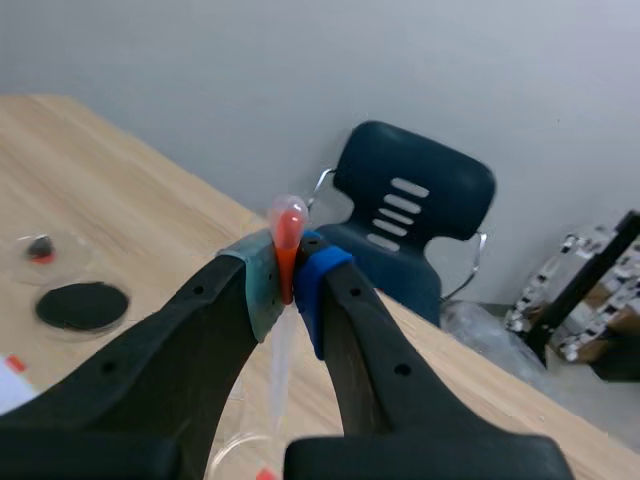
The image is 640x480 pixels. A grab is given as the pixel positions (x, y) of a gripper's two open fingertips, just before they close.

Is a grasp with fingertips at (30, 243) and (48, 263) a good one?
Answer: Yes

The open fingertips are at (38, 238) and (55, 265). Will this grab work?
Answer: Yes

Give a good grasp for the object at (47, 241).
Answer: [[24, 240], [41, 269]]

